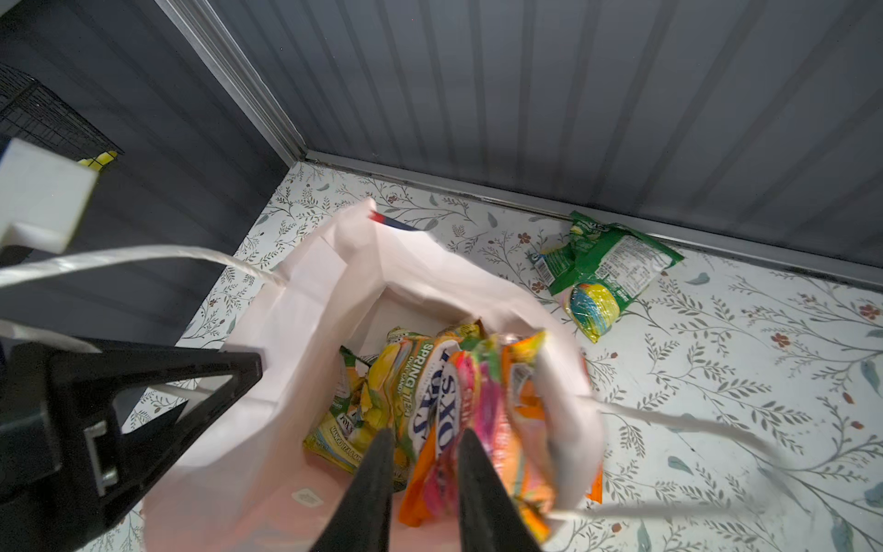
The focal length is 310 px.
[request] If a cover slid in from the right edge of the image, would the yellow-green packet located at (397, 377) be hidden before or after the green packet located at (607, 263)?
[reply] After.
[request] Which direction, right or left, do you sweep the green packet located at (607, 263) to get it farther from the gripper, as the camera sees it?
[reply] Right.
